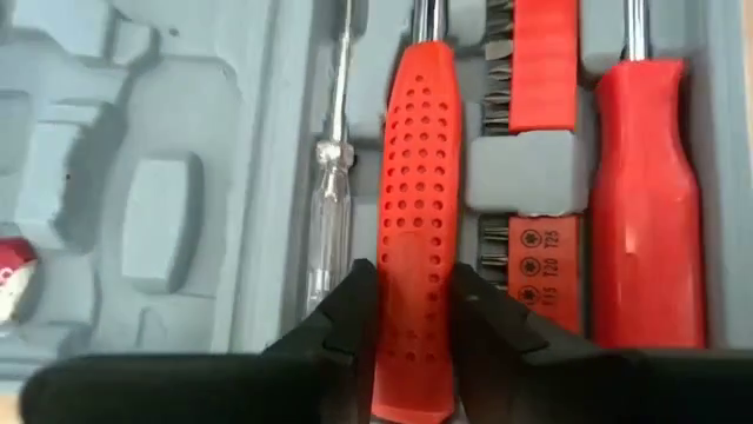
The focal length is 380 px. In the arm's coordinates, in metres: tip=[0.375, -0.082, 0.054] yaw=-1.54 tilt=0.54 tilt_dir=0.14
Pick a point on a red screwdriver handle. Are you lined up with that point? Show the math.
Red screwdriver handle: at (412, 212)
Spot straight below the gripper: (414, 282)
Error right in the picture ≈ 0.000 m
Error up in the picture ≈ 0.019 m
Picture right, in the arm's axes = (cos(yaw), sin(yaw)) = (cos(-1.54), sin(-1.54)) = (0.031, -1.000)
Picture up, in the arm's axes = (-sin(yaw), cos(yaw)) = (1.000, 0.031)
Move = error right × picture right + error up × picture up = 0.000 × (0.031, -1.000) + 0.019 × (1.000, 0.031) = (0.019, 0.001) m
Target = tip + move = (0.375, -0.082) + (0.019, 0.001) = (0.394, -0.081) m
Length of the move = √(0.019² + 0.001²) = 0.019 m
Lined up (within 0.02 m)? 0.019 < 0.02, so yes
